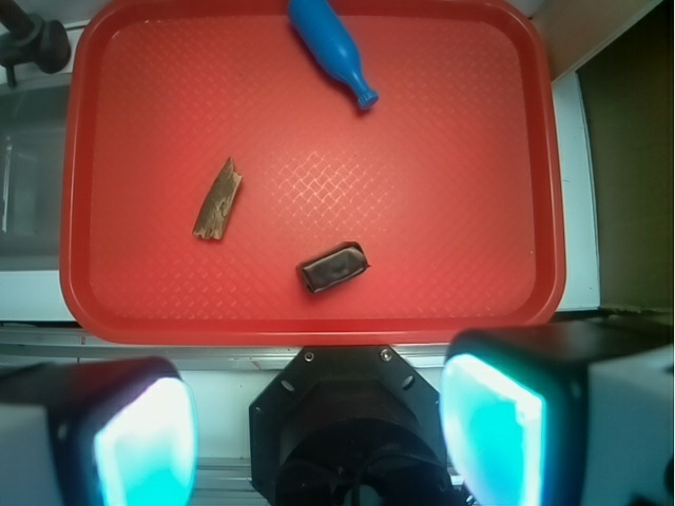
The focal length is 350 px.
What distance separates the surface at (80, 118) from the red tray near (315, 327)?
1: 16.0 centimetres
2: 25.6 centimetres
Answer:
2
How far is it from the surface at (49, 221) over to the surface at (50, 351)?
1: 10.8 centimetres
2: 20.6 centimetres
3: 39.3 centimetres
Answer:
1
Judging from the image, how far is the surface at (27, 151) from the surface at (299, 51)?
1: 39.6 centimetres
2: 25.1 centimetres
Answer:
2
